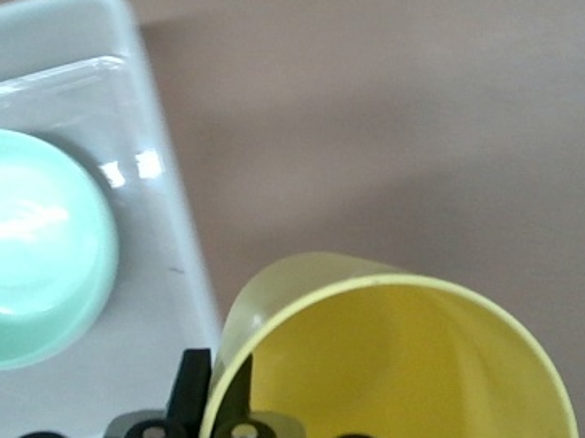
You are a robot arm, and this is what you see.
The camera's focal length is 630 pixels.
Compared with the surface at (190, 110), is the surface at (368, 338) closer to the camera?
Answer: Yes
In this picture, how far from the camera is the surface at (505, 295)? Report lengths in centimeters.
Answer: 39.6 centimetres
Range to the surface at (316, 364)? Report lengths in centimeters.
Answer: 21.0 centimetres
